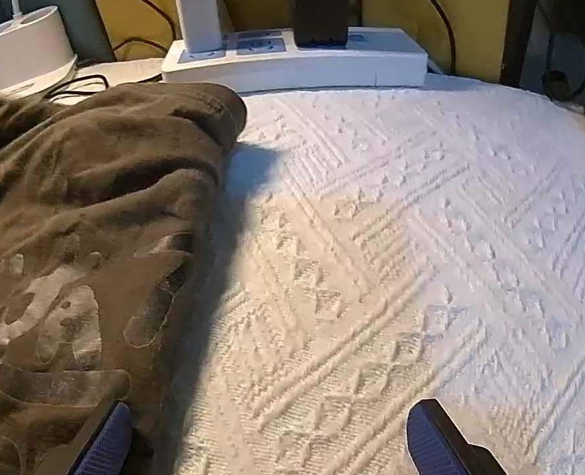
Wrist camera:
With point column 96, row 449 set to zero depth, point column 486, row 140 sits at 15.3 centimeters.
The 3D distance between point column 239, row 114 and point column 17, row 277 comes to 13.1 centimeters.
Between point column 348, row 218 and point column 17, row 277, the more distant from the lens is point column 348, row 218.
